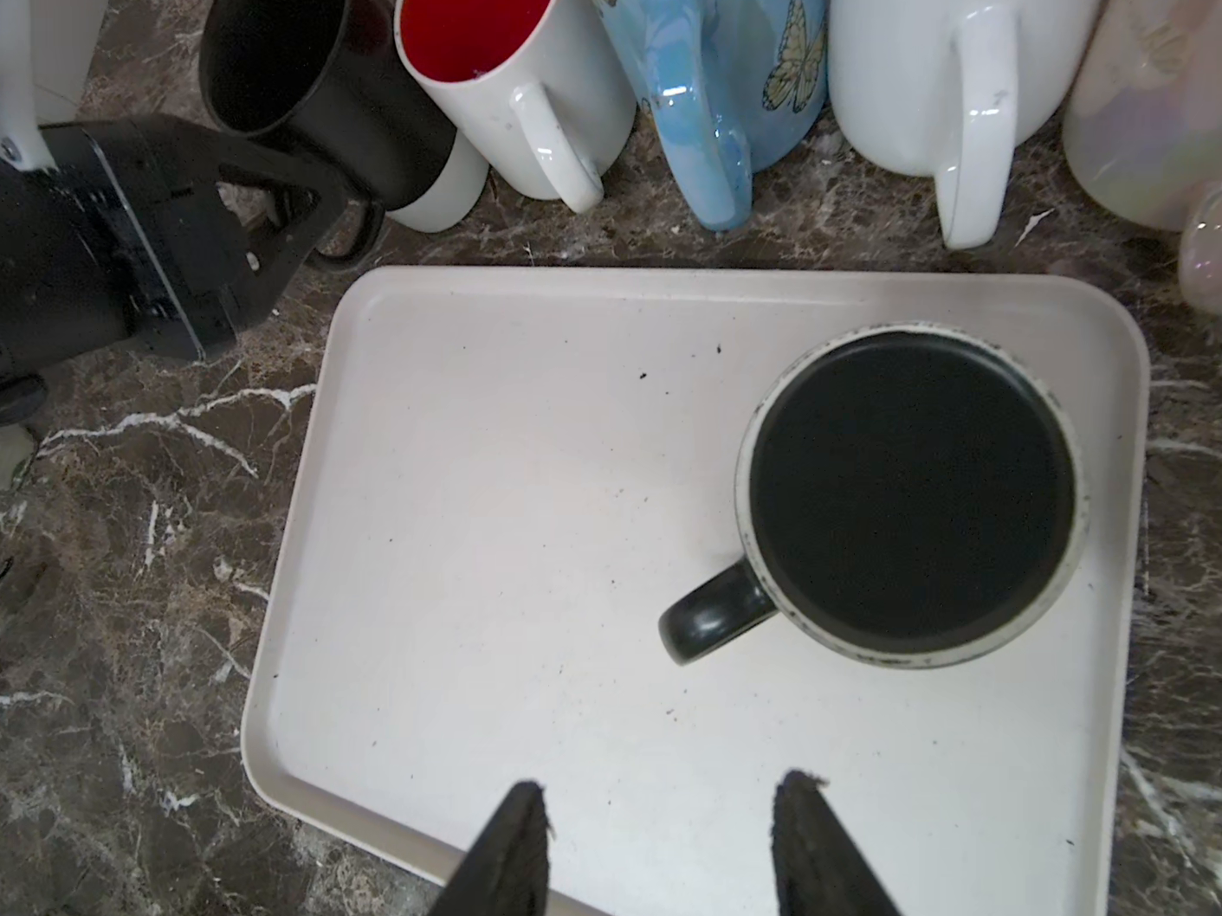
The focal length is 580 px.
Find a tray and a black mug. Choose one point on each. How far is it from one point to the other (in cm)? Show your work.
Tray: pixel (533, 411), depth ≈ 29.0 cm
Black mug: pixel (914, 494), depth ≈ 14.0 cm
Difference across the image ≈ 12.9 cm
Depth difference = 29.0 - 14.0 = 15.0 cm
Straight-line distance = sqrt(difference across the image^2 + depth difference^2) = sqrt(12.9^2 + 15.0^2) = 19.8 cm
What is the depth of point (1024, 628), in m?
0.128
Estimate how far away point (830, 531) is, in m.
0.145
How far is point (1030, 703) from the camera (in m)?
0.205
